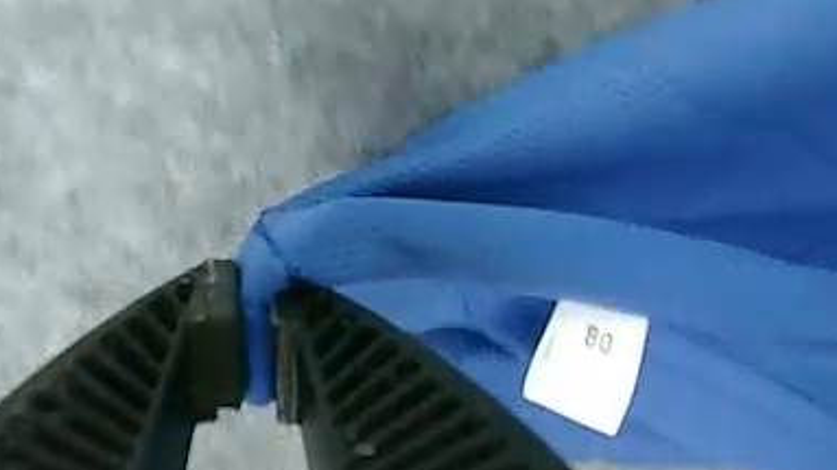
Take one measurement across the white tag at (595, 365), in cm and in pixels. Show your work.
True size ≈ 1.7 cm
Edge pixels: (539, 347), (636, 379)
Size in pixels = sqrt((636 - 539)^2 + (379 - 347)^2) = 102 px
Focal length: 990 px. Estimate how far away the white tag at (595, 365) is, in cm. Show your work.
Depth = focal length * true size / size in pixels = 990 * 1.7 / 102 = 16.5 cm
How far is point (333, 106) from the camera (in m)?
0.158
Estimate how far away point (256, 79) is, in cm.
15.5
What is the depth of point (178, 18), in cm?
14.9
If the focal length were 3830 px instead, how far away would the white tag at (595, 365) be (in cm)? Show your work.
Depth = focal length * true size / size in pixels = 3830 * 1.7 / 102 = 63.8 cm
